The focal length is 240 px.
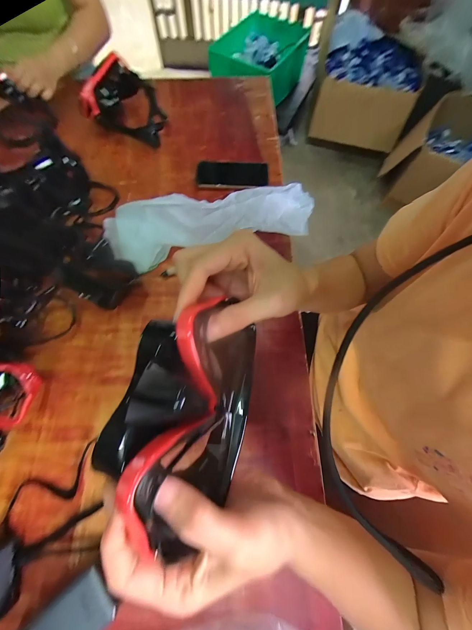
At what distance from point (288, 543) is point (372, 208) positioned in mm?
1597

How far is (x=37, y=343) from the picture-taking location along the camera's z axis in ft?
1.286

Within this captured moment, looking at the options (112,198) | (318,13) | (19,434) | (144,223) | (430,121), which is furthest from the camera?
(318,13)

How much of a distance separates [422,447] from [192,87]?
36.68 inches

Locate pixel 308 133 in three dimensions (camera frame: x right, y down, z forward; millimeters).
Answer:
(471, -1184, 1551)

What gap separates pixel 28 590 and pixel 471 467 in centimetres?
50.1

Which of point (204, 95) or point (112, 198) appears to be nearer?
point (112, 198)

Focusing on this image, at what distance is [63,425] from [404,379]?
45.7 cm

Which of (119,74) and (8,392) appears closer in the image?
(8,392)

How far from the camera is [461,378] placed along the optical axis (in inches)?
8.01

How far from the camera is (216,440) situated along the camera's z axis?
0.178 m

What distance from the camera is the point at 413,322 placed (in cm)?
23.9

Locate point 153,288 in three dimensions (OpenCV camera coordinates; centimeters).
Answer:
(-14.8, -4.7, 43.0)

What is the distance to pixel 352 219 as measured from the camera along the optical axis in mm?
1396

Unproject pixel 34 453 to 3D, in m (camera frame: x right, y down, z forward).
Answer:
(-0.285, 0.195, 0.335)

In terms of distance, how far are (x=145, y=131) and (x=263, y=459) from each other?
696 millimetres

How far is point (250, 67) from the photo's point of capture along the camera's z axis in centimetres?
156.3

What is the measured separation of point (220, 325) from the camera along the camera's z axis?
0.547 ft

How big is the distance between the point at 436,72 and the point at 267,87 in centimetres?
151.4

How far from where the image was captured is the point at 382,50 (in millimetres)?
1330

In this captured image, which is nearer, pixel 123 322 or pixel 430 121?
pixel 123 322

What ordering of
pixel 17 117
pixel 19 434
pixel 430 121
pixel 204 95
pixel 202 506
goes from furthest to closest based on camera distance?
1. pixel 430 121
2. pixel 204 95
3. pixel 17 117
4. pixel 19 434
5. pixel 202 506

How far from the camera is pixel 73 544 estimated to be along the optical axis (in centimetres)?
29.3
